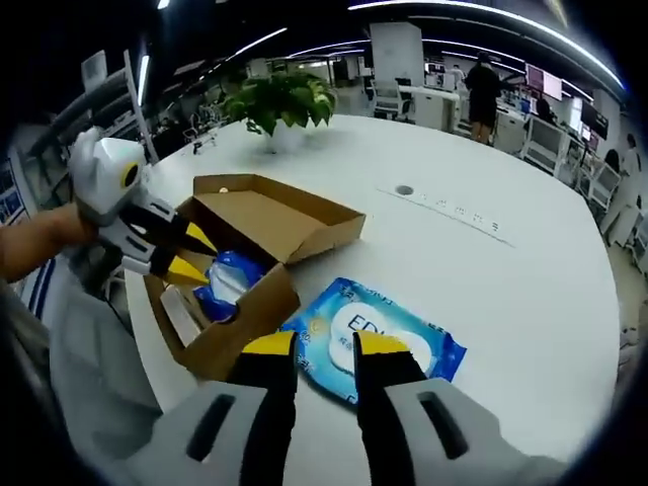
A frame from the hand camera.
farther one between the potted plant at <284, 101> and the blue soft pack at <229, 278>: potted plant
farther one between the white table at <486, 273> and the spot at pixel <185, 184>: spot at pixel <185, 184>
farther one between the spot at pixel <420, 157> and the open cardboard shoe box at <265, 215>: spot at pixel <420, 157>
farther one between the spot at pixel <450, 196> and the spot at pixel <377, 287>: spot at pixel <450, 196>
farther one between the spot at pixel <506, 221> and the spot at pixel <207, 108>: spot at pixel <207, 108>
